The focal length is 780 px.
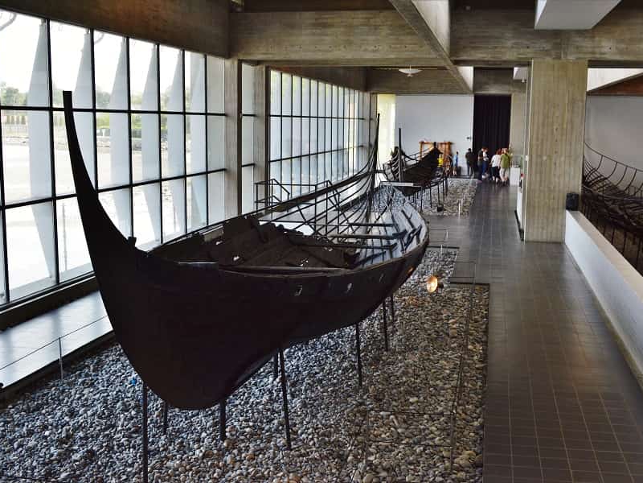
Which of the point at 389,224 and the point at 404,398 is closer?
the point at 404,398

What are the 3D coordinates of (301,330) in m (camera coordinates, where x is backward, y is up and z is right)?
(-5.86, -0.67, -0.15)

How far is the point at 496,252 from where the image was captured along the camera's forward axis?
13.3m

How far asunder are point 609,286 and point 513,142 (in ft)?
72.7

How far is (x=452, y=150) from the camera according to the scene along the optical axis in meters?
34.2

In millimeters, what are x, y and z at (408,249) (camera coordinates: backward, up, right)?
(-8655, -85, 970)

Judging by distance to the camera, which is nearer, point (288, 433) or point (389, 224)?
point (288, 433)

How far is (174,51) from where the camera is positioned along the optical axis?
43.7 feet

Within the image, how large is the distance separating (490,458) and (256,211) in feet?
14.7

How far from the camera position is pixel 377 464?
510cm

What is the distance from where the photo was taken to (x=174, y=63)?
13.3m

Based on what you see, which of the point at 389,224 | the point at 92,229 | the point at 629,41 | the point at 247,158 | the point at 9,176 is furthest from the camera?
the point at 247,158

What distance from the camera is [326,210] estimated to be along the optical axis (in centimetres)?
1102

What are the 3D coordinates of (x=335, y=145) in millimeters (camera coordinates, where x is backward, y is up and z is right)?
(-27028, 3332, 488)

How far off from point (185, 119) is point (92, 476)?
31.5 feet

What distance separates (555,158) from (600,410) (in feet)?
30.0

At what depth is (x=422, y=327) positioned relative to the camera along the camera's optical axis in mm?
8637

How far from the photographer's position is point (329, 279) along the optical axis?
5668 mm

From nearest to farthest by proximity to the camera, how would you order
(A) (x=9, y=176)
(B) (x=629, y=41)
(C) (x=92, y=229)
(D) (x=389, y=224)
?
1. (C) (x=92, y=229)
2. (A) (x=9, y=176)
3. (D) (x=389, y=224)
4. (B) (x=629, y=41)

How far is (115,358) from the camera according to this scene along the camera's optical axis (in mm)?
7591

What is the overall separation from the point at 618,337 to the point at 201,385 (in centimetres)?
469

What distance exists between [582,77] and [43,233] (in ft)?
31.6
